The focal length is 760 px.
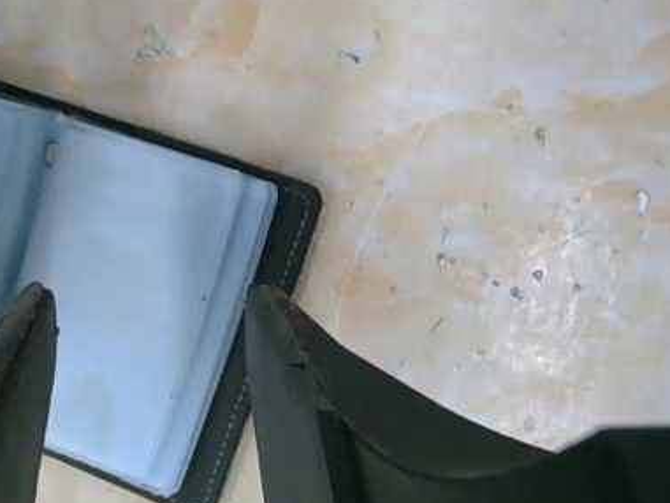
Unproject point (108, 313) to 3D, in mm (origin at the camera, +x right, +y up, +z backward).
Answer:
(-66, -18, -215)

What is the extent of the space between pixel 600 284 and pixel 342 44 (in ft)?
0.306

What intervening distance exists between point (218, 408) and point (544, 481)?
18.4 centimetres

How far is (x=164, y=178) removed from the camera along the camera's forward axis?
0.210 m

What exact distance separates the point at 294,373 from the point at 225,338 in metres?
0.119

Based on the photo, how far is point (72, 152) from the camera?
209 mm

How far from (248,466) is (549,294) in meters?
0.097

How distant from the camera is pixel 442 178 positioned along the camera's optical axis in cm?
21.7

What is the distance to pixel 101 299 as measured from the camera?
214 millimetres

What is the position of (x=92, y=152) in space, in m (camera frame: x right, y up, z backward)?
(-0.069, 0.028, -0.209)

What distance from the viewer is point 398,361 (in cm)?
22.4

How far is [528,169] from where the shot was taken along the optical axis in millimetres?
216

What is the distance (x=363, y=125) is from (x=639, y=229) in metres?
0.075

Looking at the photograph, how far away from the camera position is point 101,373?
217mm

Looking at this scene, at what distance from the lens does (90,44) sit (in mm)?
214

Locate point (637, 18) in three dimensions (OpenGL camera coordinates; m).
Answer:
(0.076, 0.060, -0.210)

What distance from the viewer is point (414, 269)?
220 millimetres

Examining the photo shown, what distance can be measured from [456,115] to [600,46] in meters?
0.039
